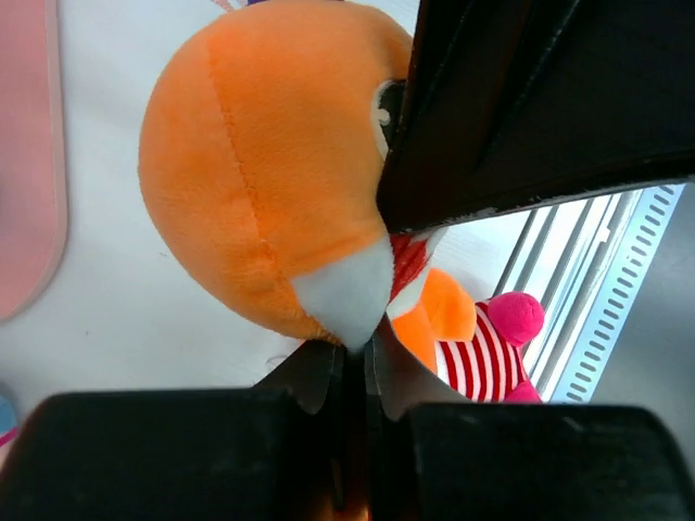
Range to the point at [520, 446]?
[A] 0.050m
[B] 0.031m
[B] 0.031m
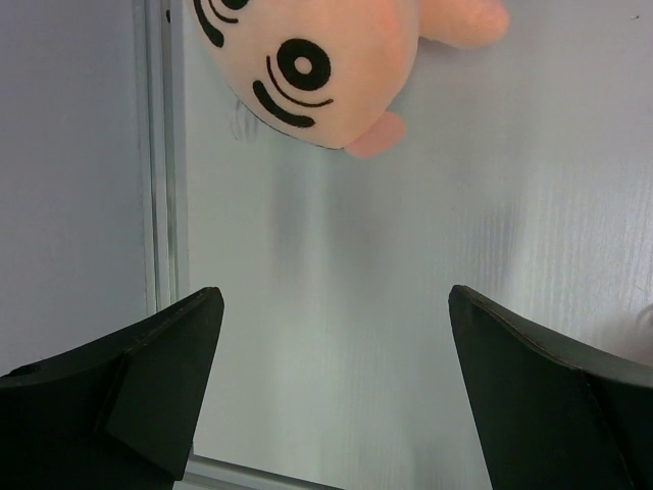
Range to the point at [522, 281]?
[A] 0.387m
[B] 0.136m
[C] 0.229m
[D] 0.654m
[C] 0.229m
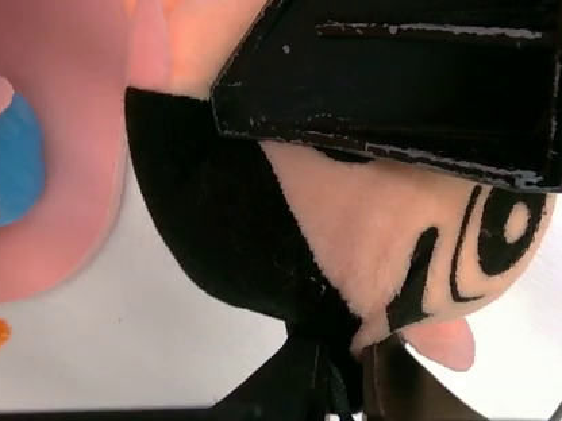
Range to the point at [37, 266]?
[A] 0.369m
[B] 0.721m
[A] 0.369m
